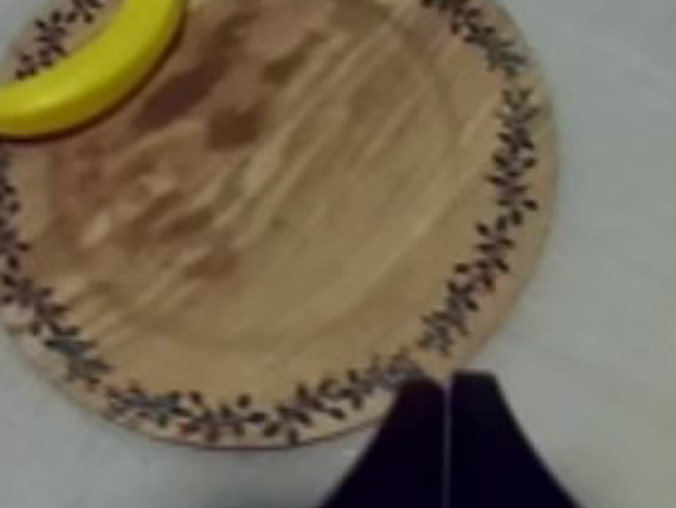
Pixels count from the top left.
the board at pixel (277,196) distance from the banana at pixel (90,51) = 12.5 centimeters
point (371,27) depth from viewpoint = 50.4 centimeters
the board at pixel (277,196) z-depth = 46.9 centimeters
the banana at pixel (90,51) z-depth = 46.7 centimeters
sensor-to-point (354,30) distance = 50.5 centimeters
point (472,198) depth (from camera) = 45.7 centimeters
